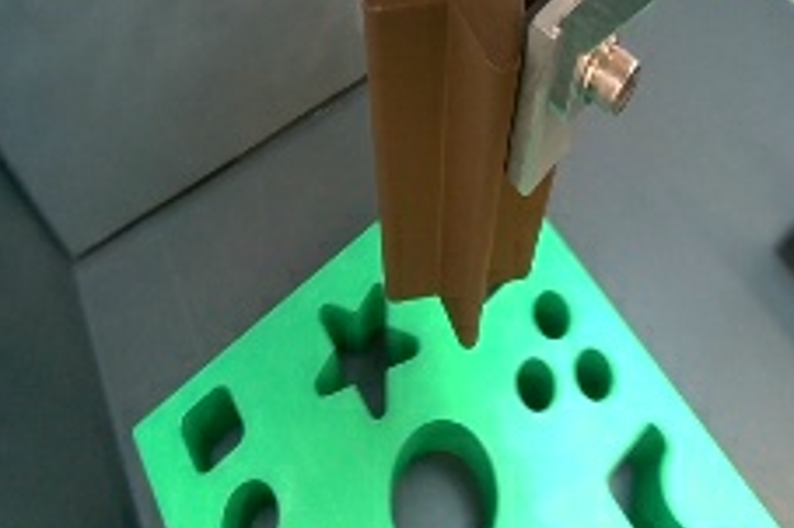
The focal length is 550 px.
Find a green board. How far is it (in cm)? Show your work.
Pixel: (596, 480)
Opposite edges: (138, 430), (704, 430)
Size in pixels = 704 − 138 = 566 px
True size ≈ 28.3 cm
Depth = focal length × true size ÷ size in pixels = 550 × 28.3 ÷ 566 = 27.5 cm
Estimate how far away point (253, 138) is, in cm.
39.3
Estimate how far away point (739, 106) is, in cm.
42.7
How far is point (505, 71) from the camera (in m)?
0.11
